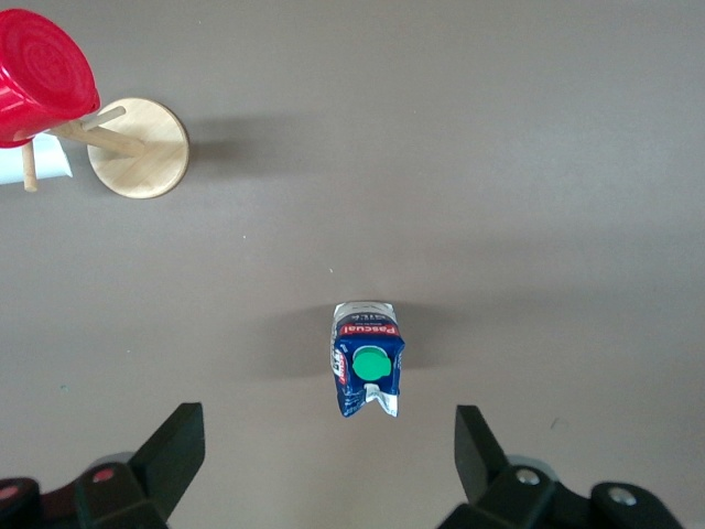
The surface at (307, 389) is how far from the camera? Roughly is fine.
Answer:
60 centimetres
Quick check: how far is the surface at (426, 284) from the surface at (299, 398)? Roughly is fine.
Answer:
24 centimetres
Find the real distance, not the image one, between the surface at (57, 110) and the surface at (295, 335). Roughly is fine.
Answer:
38 centimetres
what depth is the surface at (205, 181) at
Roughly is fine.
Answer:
55 centimetres
